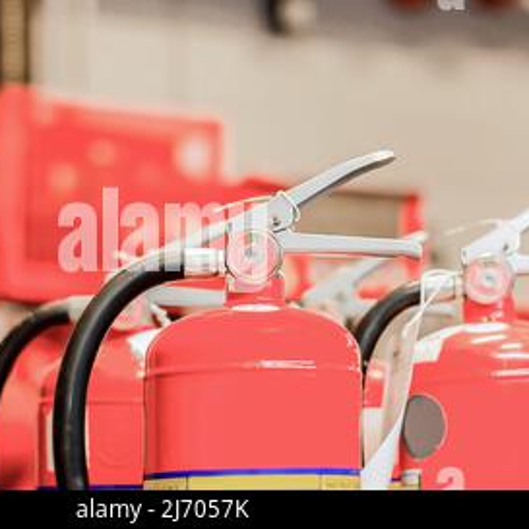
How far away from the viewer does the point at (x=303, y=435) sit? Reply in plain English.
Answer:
Close to 1.60 meters.
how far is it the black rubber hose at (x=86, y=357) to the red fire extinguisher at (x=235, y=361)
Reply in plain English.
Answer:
Best guess: 0.12 meters.
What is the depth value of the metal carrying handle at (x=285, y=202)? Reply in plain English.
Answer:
Close to 1.68 meters.
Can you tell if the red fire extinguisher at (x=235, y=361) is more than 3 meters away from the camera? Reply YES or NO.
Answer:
NO.
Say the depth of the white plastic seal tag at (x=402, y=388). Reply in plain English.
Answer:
1.75 meters, roughly.
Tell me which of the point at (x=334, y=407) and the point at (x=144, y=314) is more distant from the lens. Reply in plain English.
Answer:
The point at (x=144, y=314) is further away.
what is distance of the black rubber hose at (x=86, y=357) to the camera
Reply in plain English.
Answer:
The black rubber hose at (x=86, y=357) sits about 1.68 meters away.
